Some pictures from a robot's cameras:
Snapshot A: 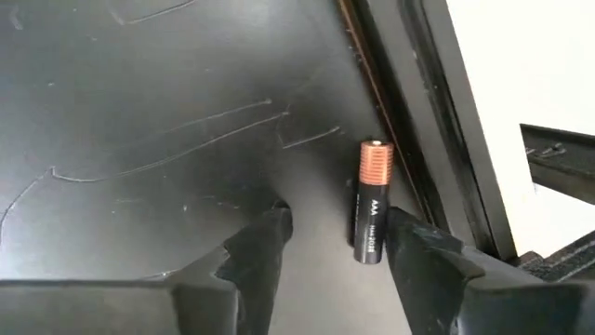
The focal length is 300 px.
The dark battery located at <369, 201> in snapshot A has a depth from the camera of 9.9cm.
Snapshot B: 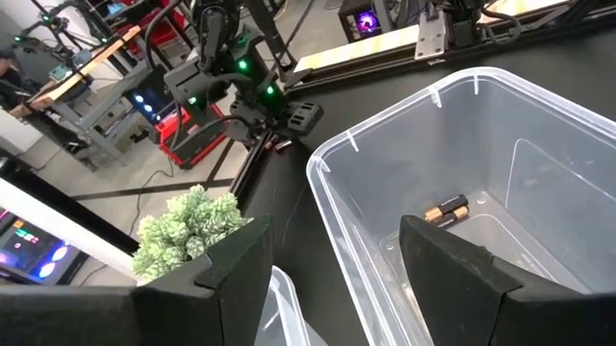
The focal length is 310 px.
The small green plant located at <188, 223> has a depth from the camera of 35.3cm.
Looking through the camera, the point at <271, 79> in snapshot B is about 45.9cm away.
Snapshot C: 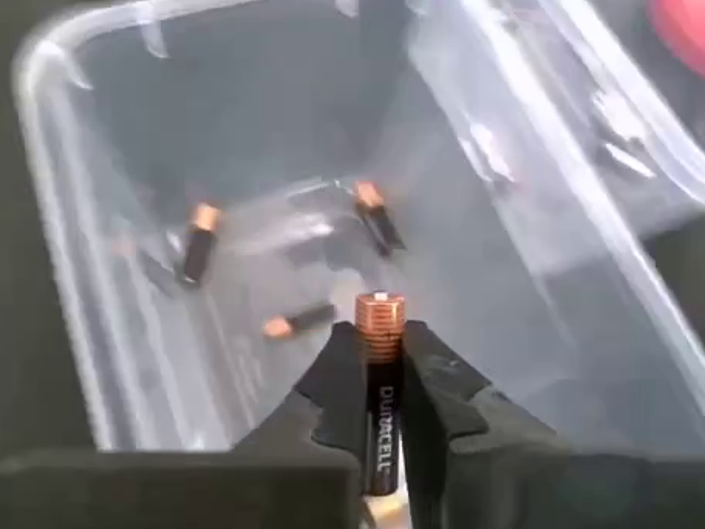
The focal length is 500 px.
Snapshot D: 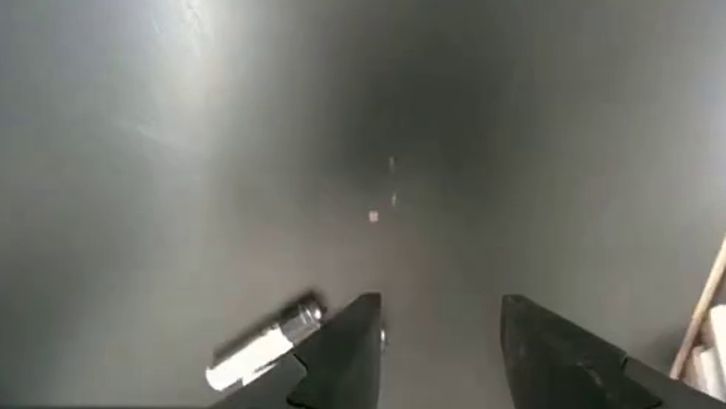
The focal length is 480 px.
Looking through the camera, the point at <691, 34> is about 13.8cm away.
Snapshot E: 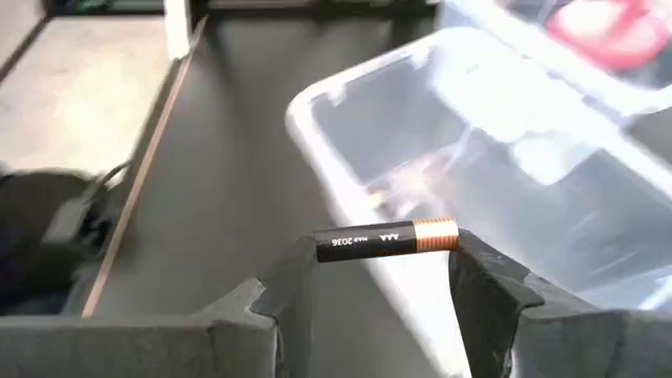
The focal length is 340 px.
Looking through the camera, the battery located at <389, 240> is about 10.5cm away.
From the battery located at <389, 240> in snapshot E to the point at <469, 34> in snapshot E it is 26.3cm.
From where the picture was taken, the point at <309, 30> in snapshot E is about 55.8cm away.
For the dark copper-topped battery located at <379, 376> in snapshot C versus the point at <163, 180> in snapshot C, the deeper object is the point at <163, 180> in snapshot C.
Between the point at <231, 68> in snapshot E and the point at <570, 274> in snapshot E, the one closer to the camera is the point at <570, 274> in snapshot E.
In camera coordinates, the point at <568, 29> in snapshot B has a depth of 49.3cm.
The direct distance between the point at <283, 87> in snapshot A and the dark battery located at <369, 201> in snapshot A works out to 4.5cm.
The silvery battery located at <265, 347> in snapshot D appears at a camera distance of 17.0cm.
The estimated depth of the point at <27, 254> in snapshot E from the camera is 35.9cm.
